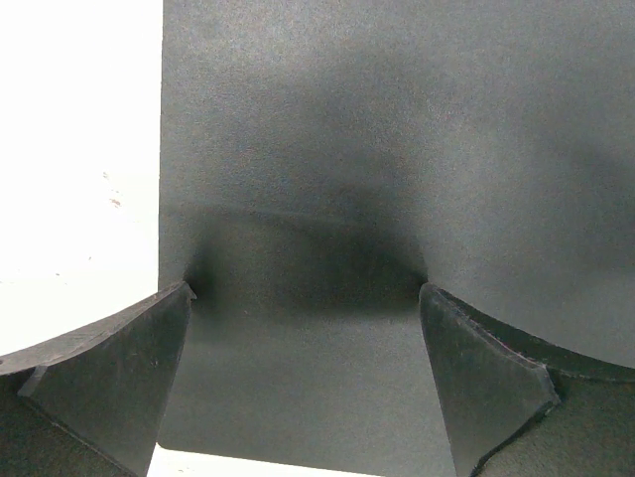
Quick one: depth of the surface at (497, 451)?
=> About 8.4cm.
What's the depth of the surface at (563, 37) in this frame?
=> Roughly 11.9cm from the viewpoint.
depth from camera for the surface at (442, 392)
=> Roughly 12.2cm from the viewpoint.
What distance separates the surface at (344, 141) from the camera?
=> That's 13.1cm.
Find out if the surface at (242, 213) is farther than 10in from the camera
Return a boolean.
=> false
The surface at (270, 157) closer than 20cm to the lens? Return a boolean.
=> true
